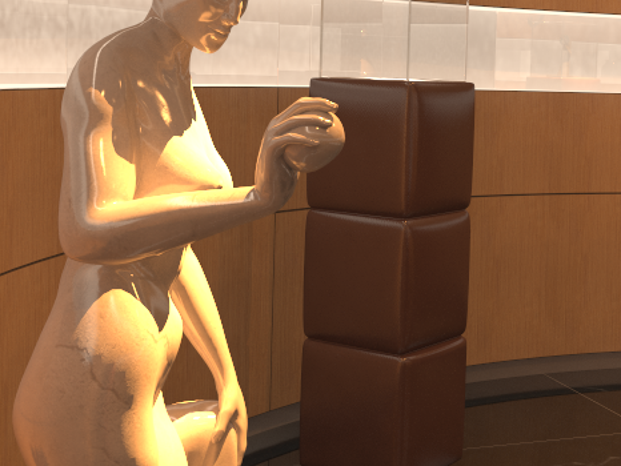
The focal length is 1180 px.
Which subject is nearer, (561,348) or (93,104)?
(93,104)

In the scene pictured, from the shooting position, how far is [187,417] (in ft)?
7.33

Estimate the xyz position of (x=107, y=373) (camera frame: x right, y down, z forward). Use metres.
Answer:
(-0.30, 0.21, 1.82)

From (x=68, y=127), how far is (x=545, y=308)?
4433 millimetres

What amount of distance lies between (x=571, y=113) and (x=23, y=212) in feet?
10.4

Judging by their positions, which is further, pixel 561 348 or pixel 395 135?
pixel 561 348

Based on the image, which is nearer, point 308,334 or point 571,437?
point 308,334

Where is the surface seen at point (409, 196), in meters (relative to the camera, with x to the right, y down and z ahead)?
(0.35, -0.13, 4.16)

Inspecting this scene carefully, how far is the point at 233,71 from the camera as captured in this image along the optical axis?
4.62m

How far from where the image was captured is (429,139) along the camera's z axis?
419 centimetres

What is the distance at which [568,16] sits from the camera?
5.76m

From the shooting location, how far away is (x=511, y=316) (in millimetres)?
5866

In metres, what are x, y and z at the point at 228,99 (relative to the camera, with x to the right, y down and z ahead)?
(-0.32, -0.52, 4.61)

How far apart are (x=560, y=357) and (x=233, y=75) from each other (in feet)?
8.16

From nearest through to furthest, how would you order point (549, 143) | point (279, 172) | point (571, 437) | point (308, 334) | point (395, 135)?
point (279, 172) < point (395, 135) < point (308, 334) < point (571, 437) < point (549, 143)

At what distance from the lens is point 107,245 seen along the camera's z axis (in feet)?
5.77

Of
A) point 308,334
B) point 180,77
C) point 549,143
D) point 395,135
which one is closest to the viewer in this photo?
point 180,77

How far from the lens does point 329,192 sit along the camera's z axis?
4345 millimetres

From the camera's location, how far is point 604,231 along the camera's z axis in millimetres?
5985

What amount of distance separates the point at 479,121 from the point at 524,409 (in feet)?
4.48

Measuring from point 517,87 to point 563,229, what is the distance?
0.78 meters

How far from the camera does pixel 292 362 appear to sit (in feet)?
16.8

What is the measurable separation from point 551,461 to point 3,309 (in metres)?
2.32
